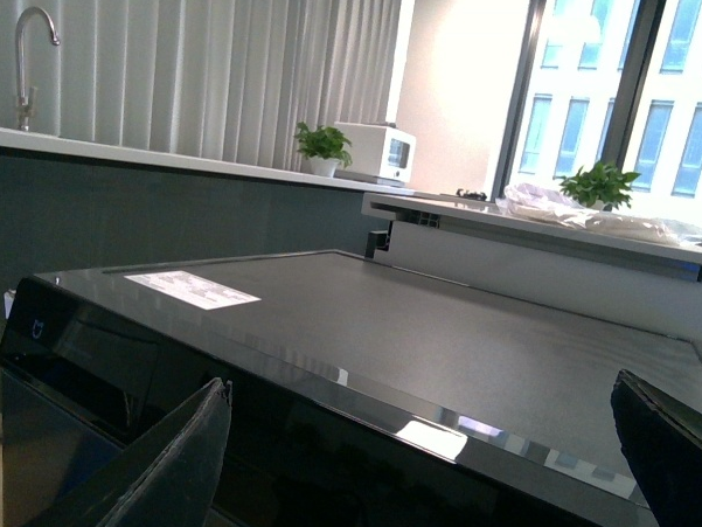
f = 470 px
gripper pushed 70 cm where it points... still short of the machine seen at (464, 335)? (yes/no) No.
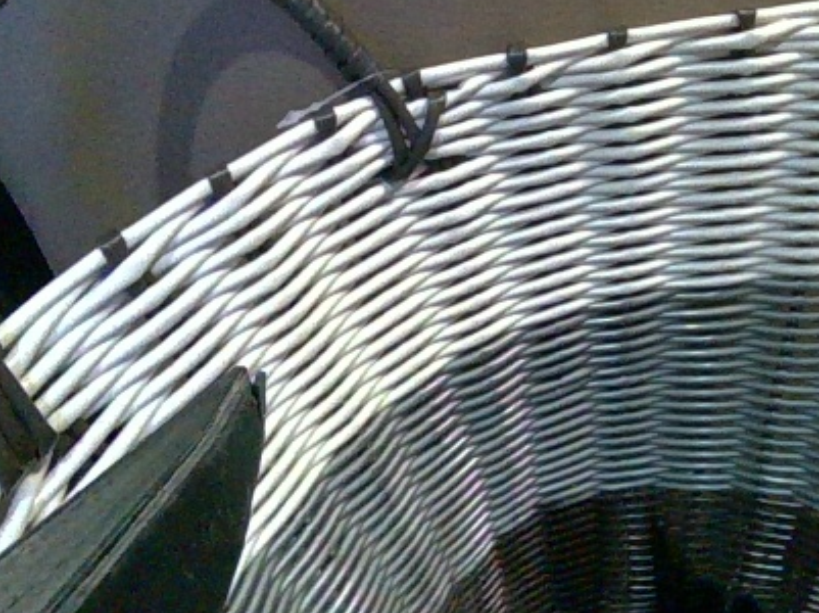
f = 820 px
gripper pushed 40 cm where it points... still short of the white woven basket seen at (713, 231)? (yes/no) No.
